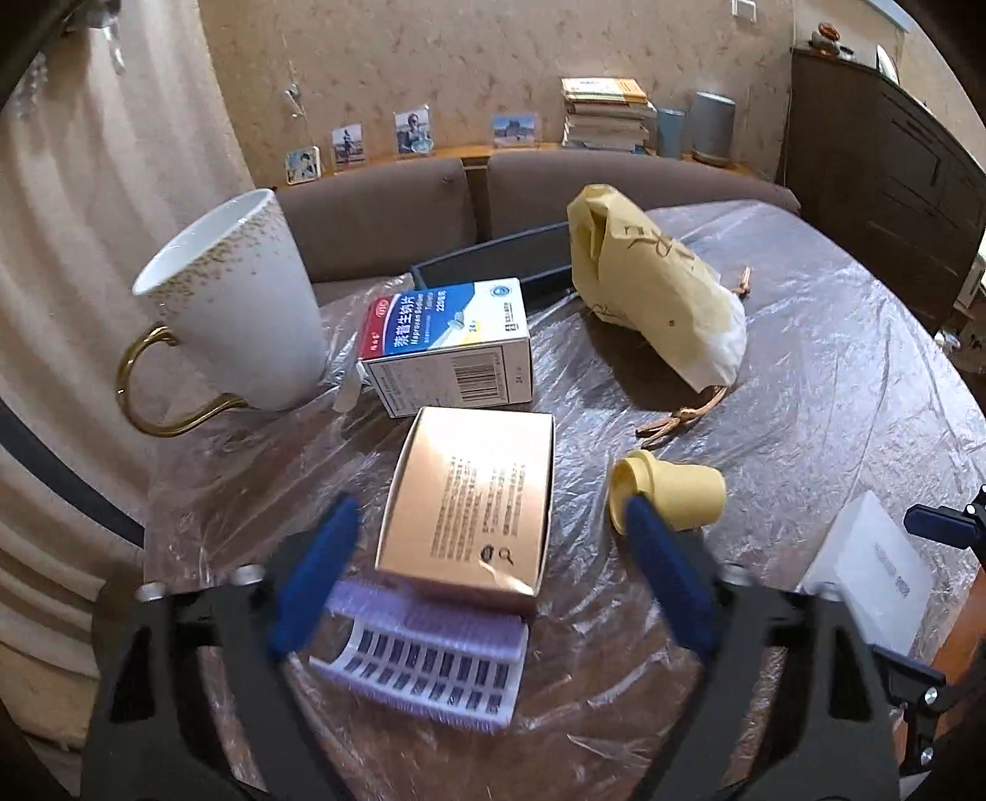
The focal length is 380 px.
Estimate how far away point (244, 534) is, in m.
0.161
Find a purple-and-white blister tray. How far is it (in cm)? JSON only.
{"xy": [426, 660], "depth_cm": 11.8}
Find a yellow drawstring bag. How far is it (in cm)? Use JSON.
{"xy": [647, 289], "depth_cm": 15.5}
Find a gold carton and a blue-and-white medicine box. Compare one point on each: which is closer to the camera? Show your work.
Gold carton: pixel (468, 504), depth ≈ 10.3 cm
Blue-and-white medicine box: pixel (449, 351), depth ≈ 16.0 cm
Depths: 10.3 < 16.0
Closer: gold carton
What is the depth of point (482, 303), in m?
0.174
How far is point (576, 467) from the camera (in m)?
0.168
